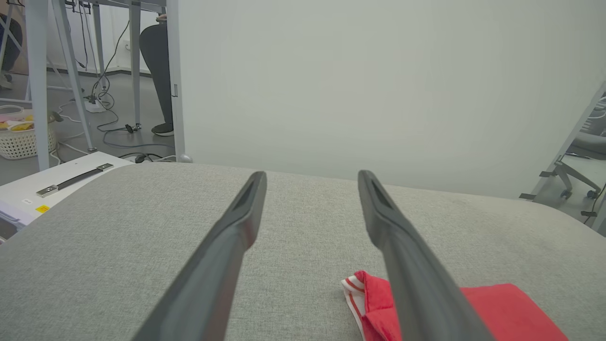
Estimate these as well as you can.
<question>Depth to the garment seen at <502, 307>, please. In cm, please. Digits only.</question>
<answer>21.7</answer>
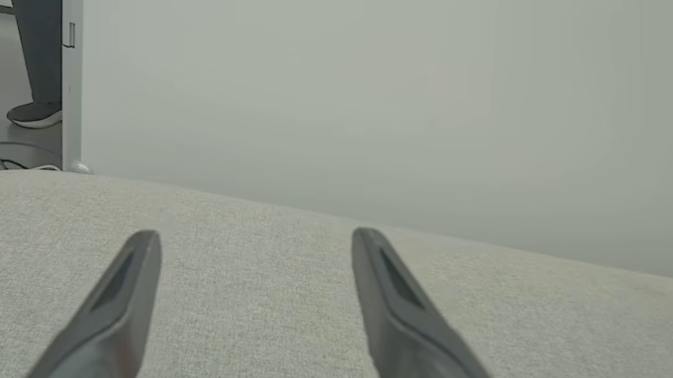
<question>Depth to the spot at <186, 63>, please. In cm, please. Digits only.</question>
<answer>60.0</answer>
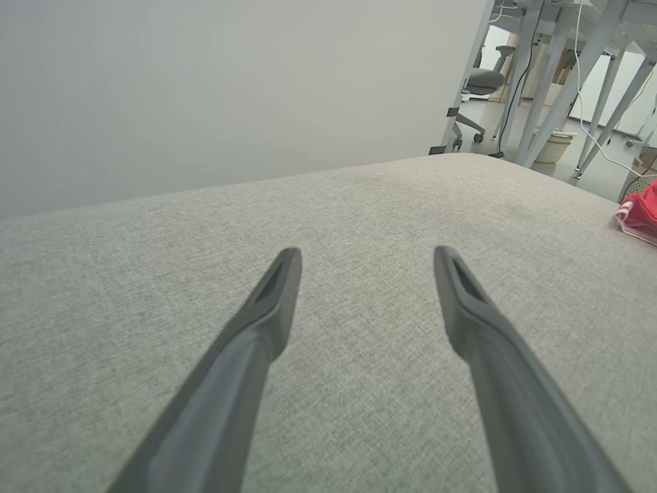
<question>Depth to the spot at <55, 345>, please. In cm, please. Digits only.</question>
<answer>12.3</answer>
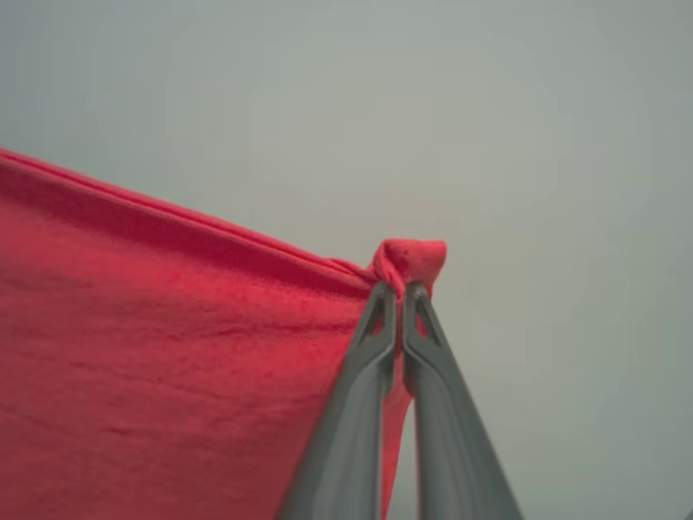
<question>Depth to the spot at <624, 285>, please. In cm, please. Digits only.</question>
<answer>34.8</answer>
